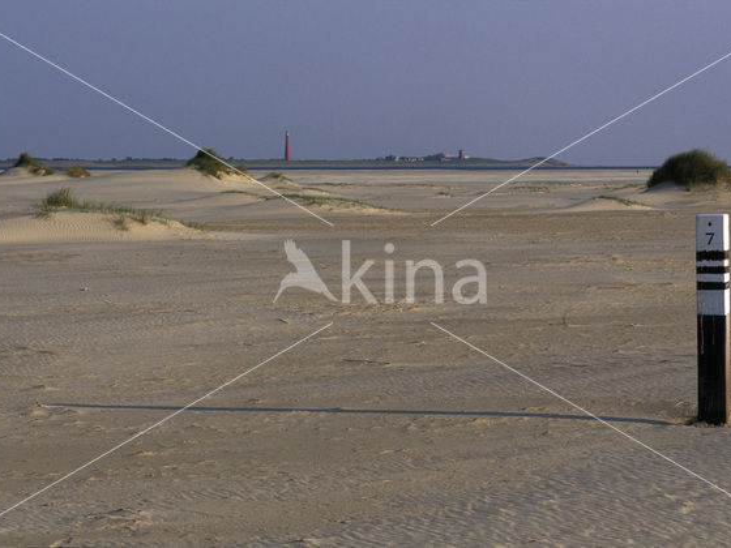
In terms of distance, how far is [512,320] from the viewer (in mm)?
10437

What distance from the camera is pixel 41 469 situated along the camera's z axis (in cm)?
553

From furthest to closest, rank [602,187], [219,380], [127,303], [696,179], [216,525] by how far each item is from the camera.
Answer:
1. [602,187]
2. [696,179]
3. [127,303]
4. [219,380]
5. [216,525]

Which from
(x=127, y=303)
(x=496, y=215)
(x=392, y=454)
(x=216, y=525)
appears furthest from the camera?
(x=496, y=215)

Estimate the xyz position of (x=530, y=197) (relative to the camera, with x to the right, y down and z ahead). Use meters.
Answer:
(7.04, -3.25, 43.55)

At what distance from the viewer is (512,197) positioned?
43.6 meters

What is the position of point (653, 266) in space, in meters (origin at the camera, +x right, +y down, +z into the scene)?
(4.29, -0.11, 15.20)

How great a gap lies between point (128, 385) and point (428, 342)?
2.84 m

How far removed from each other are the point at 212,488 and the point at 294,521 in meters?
0.65

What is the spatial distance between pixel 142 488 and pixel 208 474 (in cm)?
36

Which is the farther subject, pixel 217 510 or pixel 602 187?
pixel 602 187

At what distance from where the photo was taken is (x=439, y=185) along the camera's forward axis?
59687mm

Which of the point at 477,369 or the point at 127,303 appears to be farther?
the point at 127,303

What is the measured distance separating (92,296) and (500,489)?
325 inches

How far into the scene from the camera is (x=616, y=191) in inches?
1783

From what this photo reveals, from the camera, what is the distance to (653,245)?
18.7 meters

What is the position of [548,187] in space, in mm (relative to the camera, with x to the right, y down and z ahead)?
(10204, -4829, 56839)

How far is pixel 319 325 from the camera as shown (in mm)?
10197

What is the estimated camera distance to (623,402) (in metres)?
6.81

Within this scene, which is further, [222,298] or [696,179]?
[696,179]

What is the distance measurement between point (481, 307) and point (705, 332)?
5.22m

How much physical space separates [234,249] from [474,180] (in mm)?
53364

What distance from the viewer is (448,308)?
1128 centimetres
